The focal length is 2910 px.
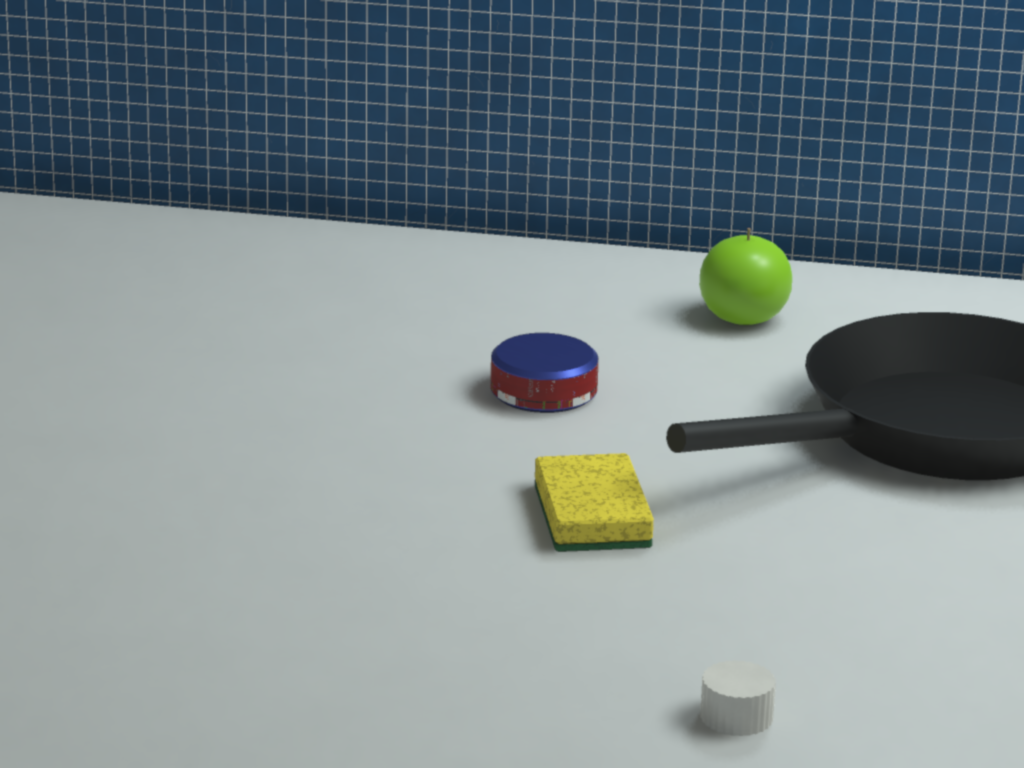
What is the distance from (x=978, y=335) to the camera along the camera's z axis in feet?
7.71

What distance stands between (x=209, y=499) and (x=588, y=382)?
330 mm

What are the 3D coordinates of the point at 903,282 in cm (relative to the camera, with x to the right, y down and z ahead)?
(34.1, -8.8, 253.0)

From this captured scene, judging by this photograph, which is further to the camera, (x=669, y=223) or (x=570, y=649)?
(x=669, y=223)

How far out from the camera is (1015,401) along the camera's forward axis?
230.0 centimetres

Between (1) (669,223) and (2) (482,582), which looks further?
(1) (669,223)

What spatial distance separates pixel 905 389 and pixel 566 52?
1.544 ft

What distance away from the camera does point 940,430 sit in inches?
88.52

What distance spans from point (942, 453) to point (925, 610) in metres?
0.20

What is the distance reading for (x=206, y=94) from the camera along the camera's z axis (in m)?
2.64

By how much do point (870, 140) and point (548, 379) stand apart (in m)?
0.46

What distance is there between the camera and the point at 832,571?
6.703ft

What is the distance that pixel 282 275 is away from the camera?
8.243 ft

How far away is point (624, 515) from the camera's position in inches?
81.16

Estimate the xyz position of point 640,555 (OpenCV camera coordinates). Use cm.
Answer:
(9.1, 12.1, 205.8)

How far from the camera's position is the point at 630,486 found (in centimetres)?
210.3

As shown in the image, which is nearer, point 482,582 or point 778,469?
point 482,582
